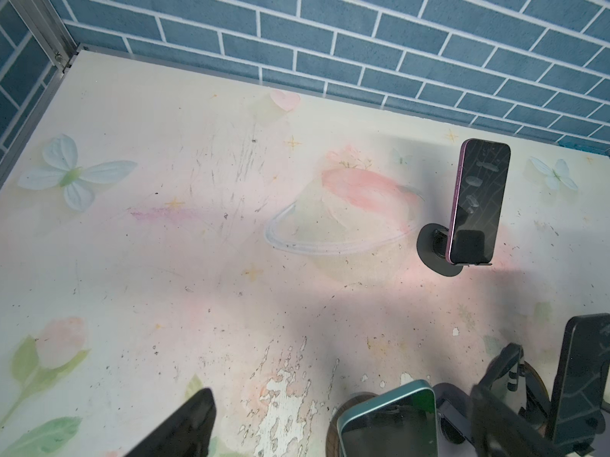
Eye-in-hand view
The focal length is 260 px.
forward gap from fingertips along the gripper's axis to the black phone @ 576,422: 4.1 in.
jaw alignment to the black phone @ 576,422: 10.1 in right and 7.5 in down.
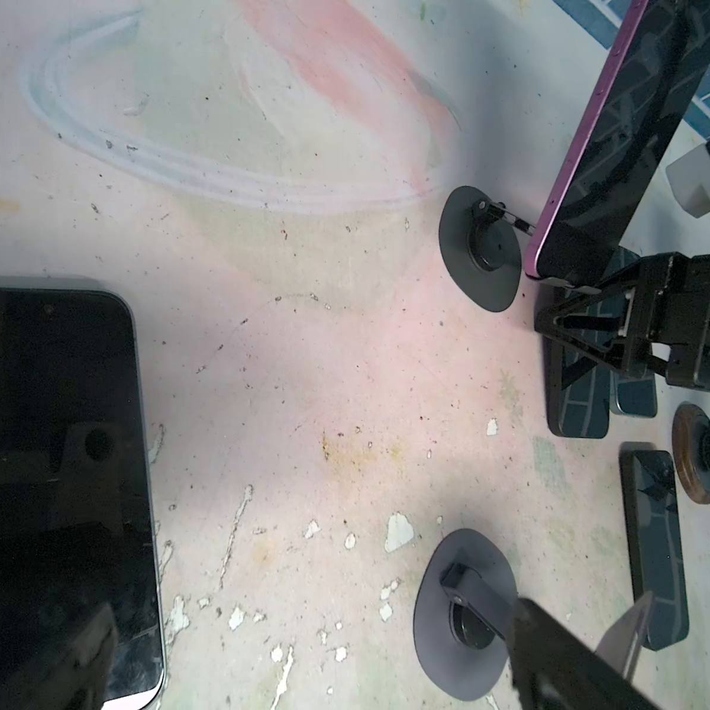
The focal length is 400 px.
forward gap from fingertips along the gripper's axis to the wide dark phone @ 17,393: 2.5 in.
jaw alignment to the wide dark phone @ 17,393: 3.9 in left and 0.9 in up.
